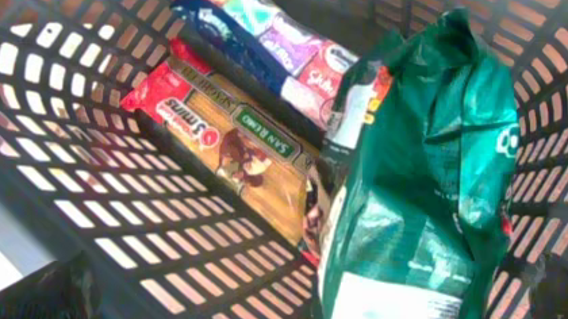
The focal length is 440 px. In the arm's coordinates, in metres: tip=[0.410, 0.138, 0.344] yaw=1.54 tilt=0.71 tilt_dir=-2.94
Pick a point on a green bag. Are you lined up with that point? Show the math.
Green bag: at (414, 241)
Spot straight below the gripper: (361, 252)
Gap right in the image ≈ 0.024 m
Gap up in the image ≈ 0.005 m
Image right, in the arm's axes = (cos(yaw), sin(yaw)) = (cos(1.54), sin(1.54)) = (0.031, 1.000)
Image up, in the arm's axes = (-sin(yaw), cos(yaw)) = (-1.000, 0.031)
Move = gap right × image right + gap up × image up = 0.024 × (0.031, 1.000) + 0.005 × (-1.000, 0.031) = (-0.004, 0.024) m
Goal = tip + move = (0.410, 0.138) + (-0.004, 0.024) = (0.406, 0.162) m
Length of the move = √((-0.004)² + 0.024²) = 0.024 m
Lined up (within 0.02 m)? 0.024 ≥ 0.02, so no
